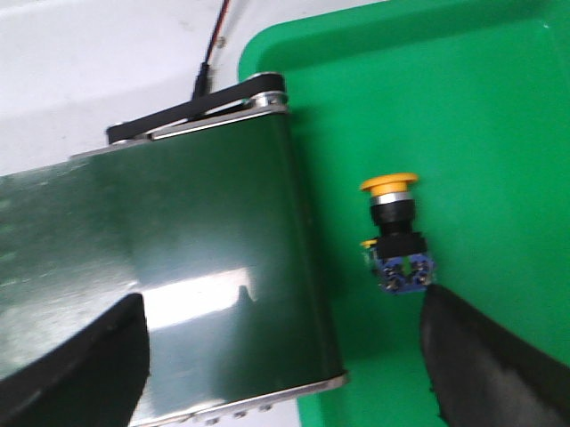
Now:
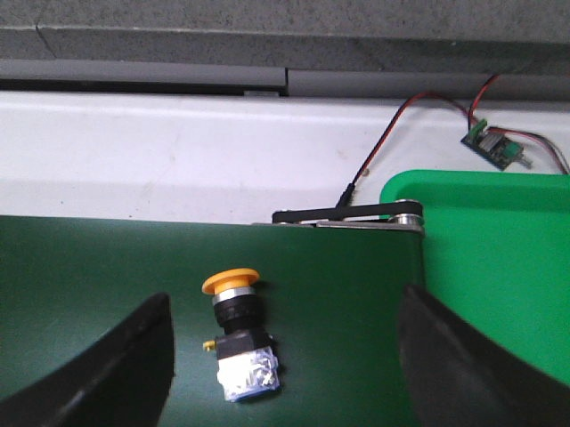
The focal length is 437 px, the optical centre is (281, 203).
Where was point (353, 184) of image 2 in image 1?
[206, 63]
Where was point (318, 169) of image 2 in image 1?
[161, 53]
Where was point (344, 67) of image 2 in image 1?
out of view
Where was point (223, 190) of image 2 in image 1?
[47, 112]
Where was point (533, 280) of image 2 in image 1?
[428, 125]
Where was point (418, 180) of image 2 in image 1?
[279, 38]
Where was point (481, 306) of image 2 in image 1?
[377, 170]
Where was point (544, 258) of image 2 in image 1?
[437, 95]
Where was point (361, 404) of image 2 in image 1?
[253, 331]
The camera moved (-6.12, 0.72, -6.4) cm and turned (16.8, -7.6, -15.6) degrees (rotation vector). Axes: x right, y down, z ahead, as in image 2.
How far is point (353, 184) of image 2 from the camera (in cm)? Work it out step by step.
Match in image 1: (206, 63)
Lens distortion: small
Corrected for the turn = (206, 63) rotated by (-16.8, 7.6, 15.6) degrees = (288, 189)
Disparity in x = 288 − 353 = -65 px
Pixels from centre = 288 − 281 = 7 px
Depth = (focal length × move right − pixels from centre × move ahead) ÷ disparity = (437 × (-6.12) − 7 × (-6.4)) ÷ (-65) = (-2674.44 − (-44.8)) ÷ (-65) = -2629.64 ÷ (-65) = 40.5 cm
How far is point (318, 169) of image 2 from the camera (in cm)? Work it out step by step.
Match in image 1: (161, 53)
Lens distortion: small
Corrected for the turn = (161, 53) rotated by (-16.8, 7.6, 15.6) degrees = (251, 170)
Disparity in x = 251 − 318 = -67 px
Pixels from centre = 251 − 281 = -30 px
Depth = (focal length × move right − pixels from centre × move ahead) ÷ disparity = (437 × (-6.12) − (-30) × (-6.4)) ÷ (-67) = (-2674.44 − 192) ÷ (-67) = -2866.44 ÷ (-67) = 42.8 cm
